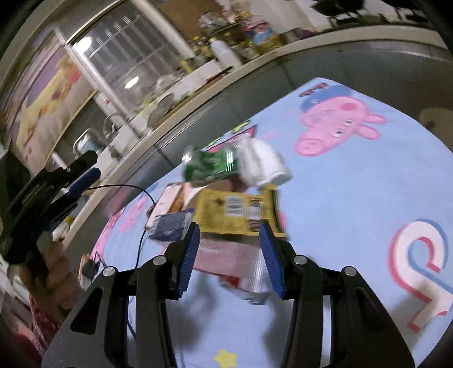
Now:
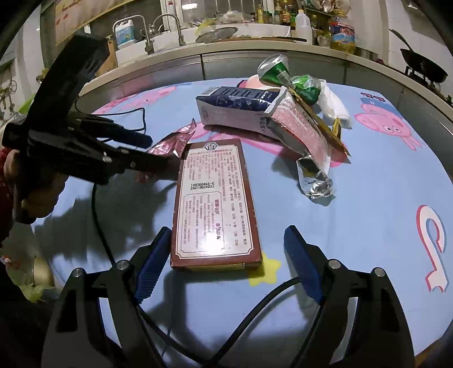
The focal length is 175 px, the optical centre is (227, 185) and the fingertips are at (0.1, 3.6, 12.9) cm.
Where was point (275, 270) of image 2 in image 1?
[234, 359]
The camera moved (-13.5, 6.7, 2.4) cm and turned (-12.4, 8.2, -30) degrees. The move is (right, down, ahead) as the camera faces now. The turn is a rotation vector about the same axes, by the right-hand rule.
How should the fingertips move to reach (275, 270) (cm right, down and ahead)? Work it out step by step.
Match in image 1: (234, 359)
Lens distortion: too large to triangulate
Depth ~ 11.3 cm
Right of the camera ~ 3.5 cm
Down from the camera ~ 6.2 cm
From the fingertips = (right, down, depth) - fingertips = (3.5, 6.2, 11.3) - (0.1, 3.6, 12.9) = (3.4, 2.6, -1.6) cm
Would the fingertips close on that exact spot? no
